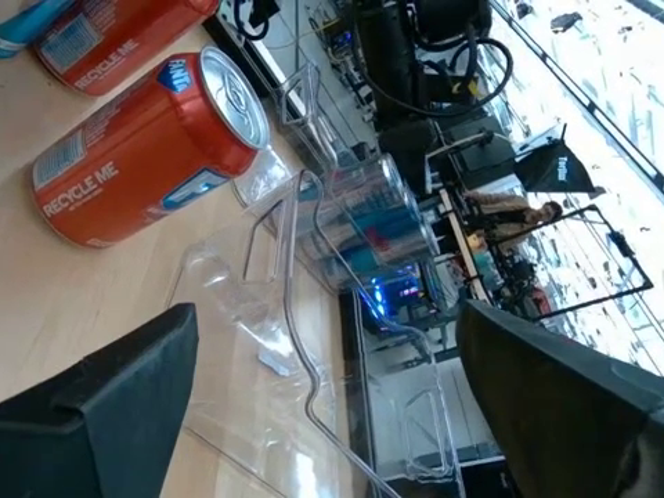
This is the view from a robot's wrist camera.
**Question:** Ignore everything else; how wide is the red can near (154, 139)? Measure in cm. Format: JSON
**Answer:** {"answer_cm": 6.0}

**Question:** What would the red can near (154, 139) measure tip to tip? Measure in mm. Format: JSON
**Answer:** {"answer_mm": 126}

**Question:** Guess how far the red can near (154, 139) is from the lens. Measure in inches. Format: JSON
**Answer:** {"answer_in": 8.0}

